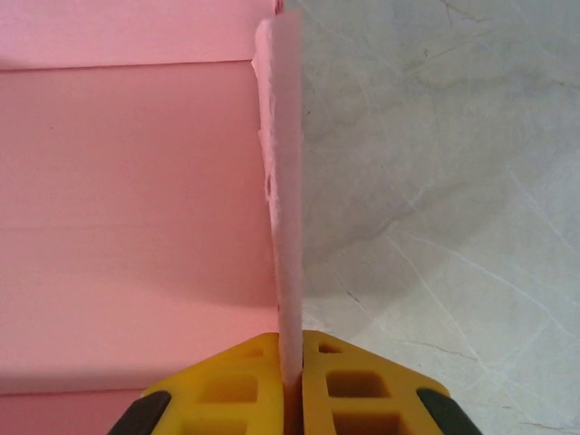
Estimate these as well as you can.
Q1. Distance of the salmon-pink thin-card paper box located at (127, 199) from the lens? (Unit: millimetres) Number only.
A1. 99

Q2. How far from the camera would you say the point at (53, 420) is? (Unit: millimetres) Number only.
A2. 111

Q3. Please report the distance between the lens and the point at (509, 365). (Unit: millimetres) Number only.
A3. 116

Q4. Say how far the salmon-pink thin-card paper box located at (127, 199) is from the point at (181, 395). (Unit: millimetres) Number only.
A4. 58

Q5. What is the distance between the camera and the point at (23, 305)? (Unit: millimetres) Number only.
A5. 108

Q6. What depth does the camera see the point at (442, 347) at? (Unit: millimetres) Number only.
A6. 114

Q7. Is the gap between the camera and the point at (203, 379) smaller than 30 mm? (yes/no)
A7. No.

Q8. Can you tell if the point at (181, 395) is more than 30 mm away from the camera? (yes/no)
A8. Yes.

